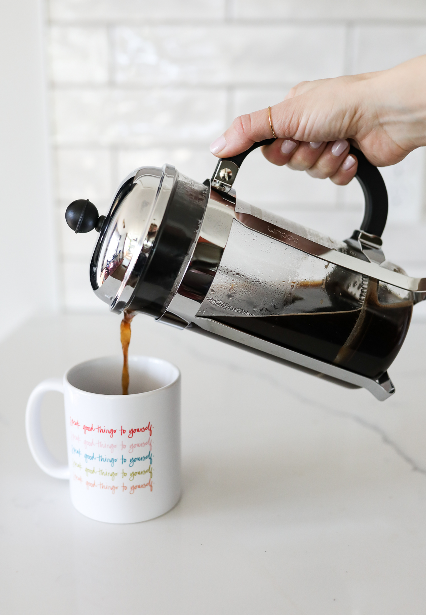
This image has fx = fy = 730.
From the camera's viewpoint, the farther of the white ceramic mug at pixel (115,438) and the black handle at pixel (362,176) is the black handle.
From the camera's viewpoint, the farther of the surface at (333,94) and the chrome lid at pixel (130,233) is the surface at (333,94).
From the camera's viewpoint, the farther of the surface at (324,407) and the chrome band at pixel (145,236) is the surface at (324,407).
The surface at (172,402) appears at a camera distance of 51 cm.
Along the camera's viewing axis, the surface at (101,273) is 48 cm out.
